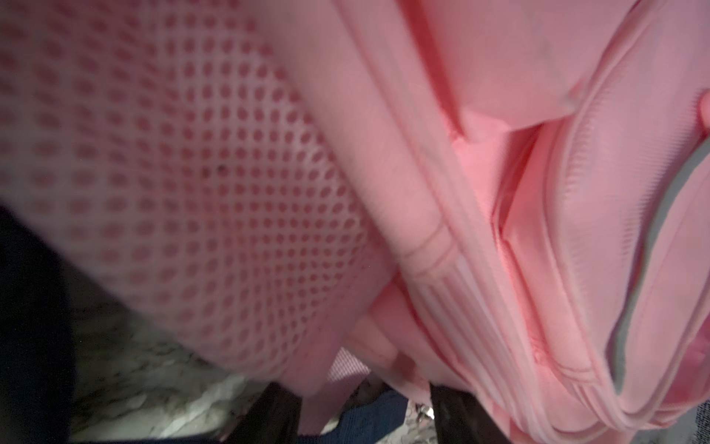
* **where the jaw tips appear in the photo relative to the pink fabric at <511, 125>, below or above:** below
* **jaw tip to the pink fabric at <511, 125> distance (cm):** 9
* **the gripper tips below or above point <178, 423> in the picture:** above
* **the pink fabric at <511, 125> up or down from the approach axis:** up
